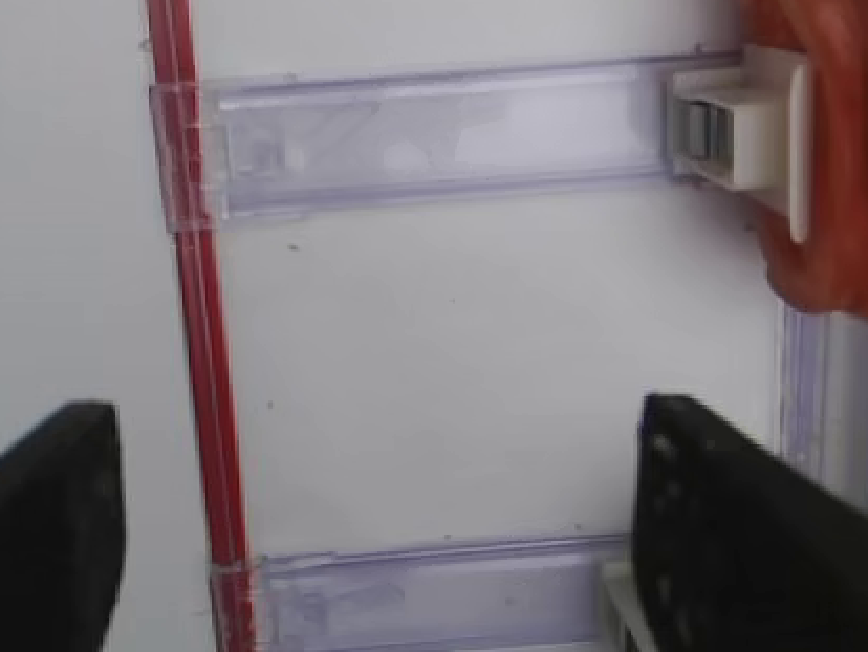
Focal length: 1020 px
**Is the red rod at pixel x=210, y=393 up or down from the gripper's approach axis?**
It's down in the gripper's frame.

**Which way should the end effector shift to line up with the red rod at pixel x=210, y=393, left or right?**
Left, as far as I can tell.

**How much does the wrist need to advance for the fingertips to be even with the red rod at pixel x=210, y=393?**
Close to 15.0 centimetres.

